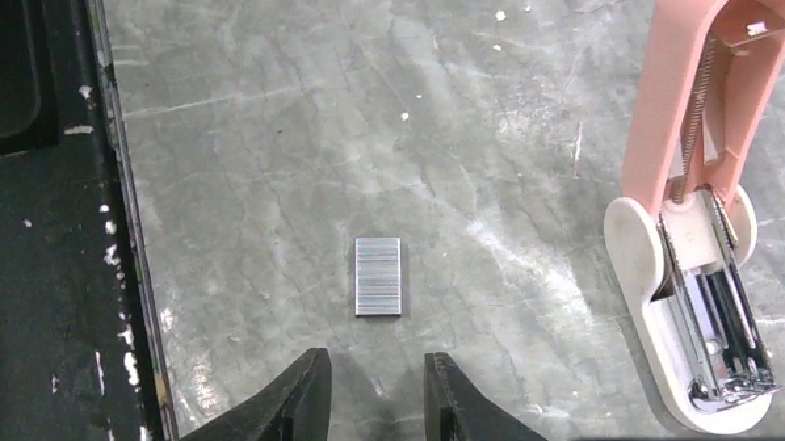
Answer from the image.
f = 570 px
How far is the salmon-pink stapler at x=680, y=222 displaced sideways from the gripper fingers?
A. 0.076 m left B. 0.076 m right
B.
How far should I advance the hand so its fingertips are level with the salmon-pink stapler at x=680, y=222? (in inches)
0.9 in
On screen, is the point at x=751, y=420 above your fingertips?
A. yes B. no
B.
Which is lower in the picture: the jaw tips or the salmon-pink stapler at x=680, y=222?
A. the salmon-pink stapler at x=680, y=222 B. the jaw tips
B.
